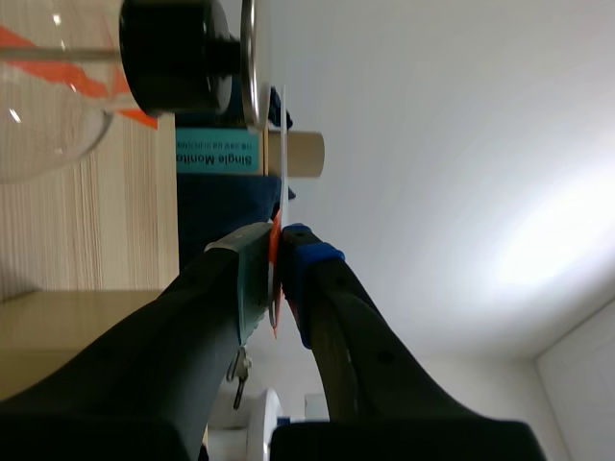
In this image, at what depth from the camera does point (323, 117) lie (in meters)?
1.100

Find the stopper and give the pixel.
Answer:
(184, 53)

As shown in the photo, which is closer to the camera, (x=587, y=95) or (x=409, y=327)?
(x=587, y=95)

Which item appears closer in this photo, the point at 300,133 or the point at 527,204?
the point at 300,133

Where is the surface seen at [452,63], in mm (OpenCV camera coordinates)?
(366, -435, 984)

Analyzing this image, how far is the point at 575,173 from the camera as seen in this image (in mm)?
1240

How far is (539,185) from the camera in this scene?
4.217 ft

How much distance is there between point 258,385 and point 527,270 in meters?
1.722

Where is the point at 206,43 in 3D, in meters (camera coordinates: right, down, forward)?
(-0.031, -0.053, 0.108)

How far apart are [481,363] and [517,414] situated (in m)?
0.335

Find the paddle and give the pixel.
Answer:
(285, 144)

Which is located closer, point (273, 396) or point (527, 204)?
point (527, 204)

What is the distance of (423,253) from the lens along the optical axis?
1575mm

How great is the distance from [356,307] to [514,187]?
140.2 cm

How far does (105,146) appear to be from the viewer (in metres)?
0.314

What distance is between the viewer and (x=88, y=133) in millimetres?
289

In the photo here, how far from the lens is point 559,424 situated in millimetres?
2162

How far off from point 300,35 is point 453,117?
0.499 m

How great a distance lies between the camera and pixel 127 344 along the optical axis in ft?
0.211
